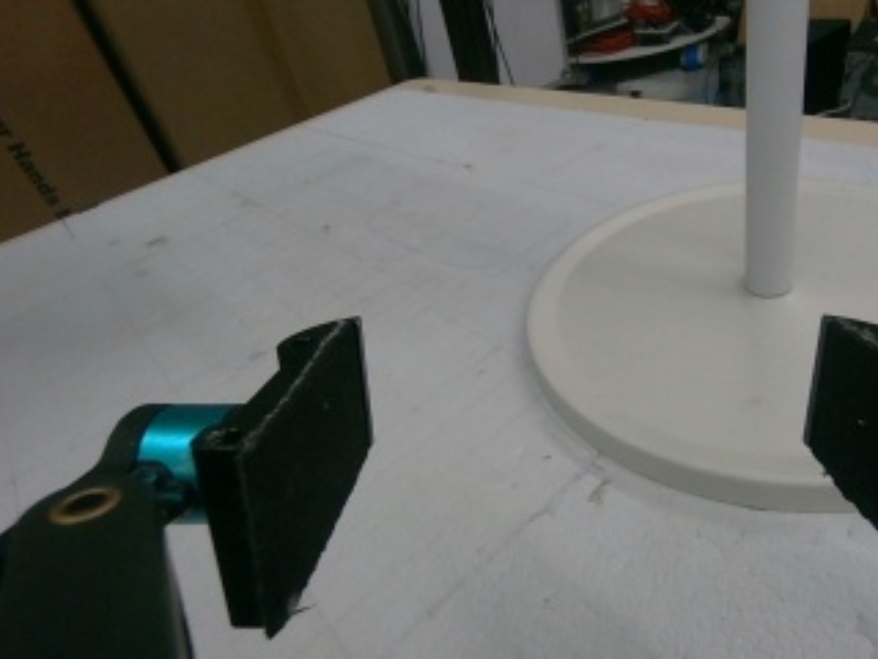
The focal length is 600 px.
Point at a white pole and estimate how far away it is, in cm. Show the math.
Pixel: (764, 135)
Opposite edges: (748, 147), (801, 148)
Size in the image = √((801 − 748)² + (148 − 147)²) = 53 px
Physical size ≈ 1.8 cm
Distance = focal length × physical size ÷ size in the image = 600 × 1.8 ÷ 53 = 20.4 cm
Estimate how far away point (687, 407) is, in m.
0.203
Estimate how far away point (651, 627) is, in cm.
15.8
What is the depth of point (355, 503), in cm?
21.3
